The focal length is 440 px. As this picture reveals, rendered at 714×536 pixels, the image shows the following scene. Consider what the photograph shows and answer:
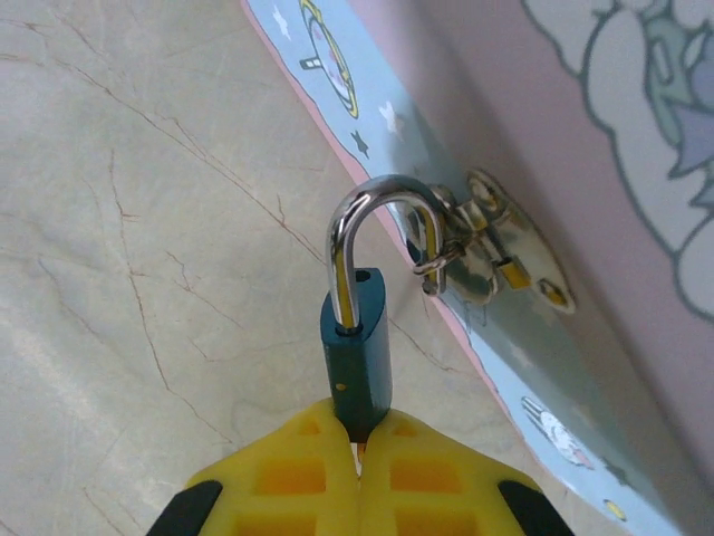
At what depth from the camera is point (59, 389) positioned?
10.7cm

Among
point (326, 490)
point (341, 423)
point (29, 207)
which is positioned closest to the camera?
point (326, 490)

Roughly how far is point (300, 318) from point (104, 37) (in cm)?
8.6

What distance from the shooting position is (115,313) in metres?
0.109

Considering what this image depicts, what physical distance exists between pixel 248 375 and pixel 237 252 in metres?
0.032

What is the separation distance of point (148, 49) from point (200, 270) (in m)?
0.057

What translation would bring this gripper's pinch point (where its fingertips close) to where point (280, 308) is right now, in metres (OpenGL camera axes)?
(-0.020, 0.025, -0.023)

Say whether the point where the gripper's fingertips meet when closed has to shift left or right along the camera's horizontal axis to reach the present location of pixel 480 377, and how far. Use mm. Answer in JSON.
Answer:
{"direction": "right", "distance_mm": 35}

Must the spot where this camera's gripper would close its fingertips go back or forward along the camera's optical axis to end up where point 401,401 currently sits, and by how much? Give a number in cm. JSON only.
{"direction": "forward", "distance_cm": 2.8}

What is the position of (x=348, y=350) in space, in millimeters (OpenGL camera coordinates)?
(-1, -14, -74)

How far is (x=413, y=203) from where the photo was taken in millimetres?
67

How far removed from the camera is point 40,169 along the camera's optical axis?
106 millimetres

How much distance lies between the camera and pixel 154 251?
0.362 feet

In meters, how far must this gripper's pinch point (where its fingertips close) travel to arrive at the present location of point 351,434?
0.012

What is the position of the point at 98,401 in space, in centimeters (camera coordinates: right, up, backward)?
(-6.3, -3.3, -10.8)

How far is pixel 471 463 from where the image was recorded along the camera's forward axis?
0.068m

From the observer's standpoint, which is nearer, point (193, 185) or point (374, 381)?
point (374, 381)

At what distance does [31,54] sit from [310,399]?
0.110 m

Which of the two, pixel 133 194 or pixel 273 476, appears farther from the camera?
pixel 133 194

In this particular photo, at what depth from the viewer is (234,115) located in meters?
0.113

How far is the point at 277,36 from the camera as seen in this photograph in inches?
3.95

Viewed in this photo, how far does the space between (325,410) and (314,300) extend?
0.035 meters

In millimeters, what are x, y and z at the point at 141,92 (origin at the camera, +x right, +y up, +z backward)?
(-53, 45, -110)

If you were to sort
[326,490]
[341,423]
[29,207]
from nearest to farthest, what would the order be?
1. [326,490]
2. [341,423]
3. [29,207]

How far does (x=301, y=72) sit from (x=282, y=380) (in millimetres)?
76

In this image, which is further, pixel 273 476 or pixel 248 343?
pixel 248 343

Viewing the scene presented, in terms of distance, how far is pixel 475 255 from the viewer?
0.234ft
